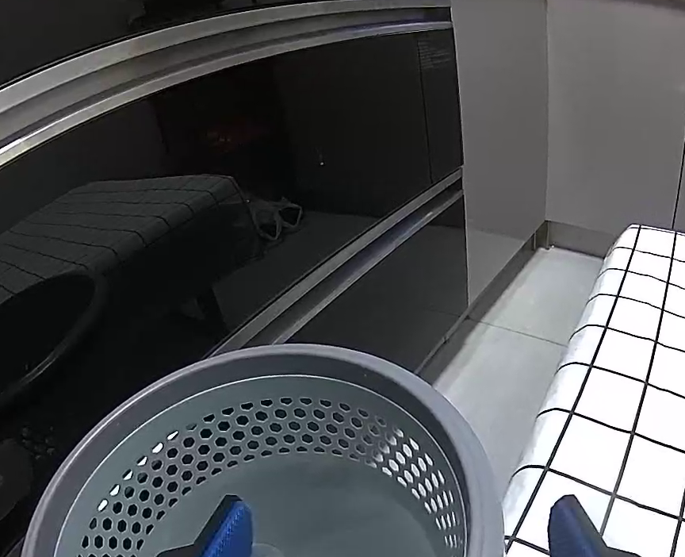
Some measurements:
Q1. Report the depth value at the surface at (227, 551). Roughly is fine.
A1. Around 3 inches.

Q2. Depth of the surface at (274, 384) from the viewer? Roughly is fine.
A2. Around 13 inches.

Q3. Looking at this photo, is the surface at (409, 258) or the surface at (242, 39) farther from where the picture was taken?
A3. The surface at (409, 258).

